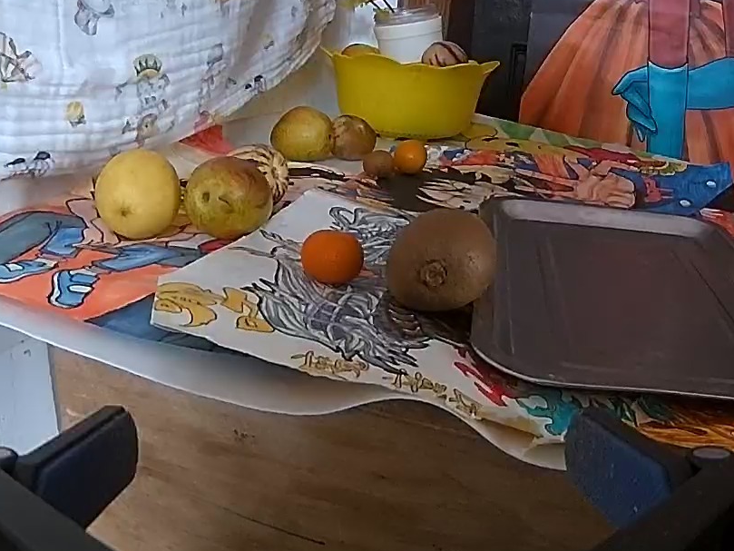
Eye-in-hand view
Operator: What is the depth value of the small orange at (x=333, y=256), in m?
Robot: 0.35 m
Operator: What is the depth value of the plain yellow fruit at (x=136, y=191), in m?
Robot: 0.37 m
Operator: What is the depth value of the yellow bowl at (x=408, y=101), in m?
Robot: 0.73 m
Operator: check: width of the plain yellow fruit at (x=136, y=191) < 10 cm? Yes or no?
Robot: yes
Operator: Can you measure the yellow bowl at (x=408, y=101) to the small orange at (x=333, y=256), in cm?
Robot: 43 cm
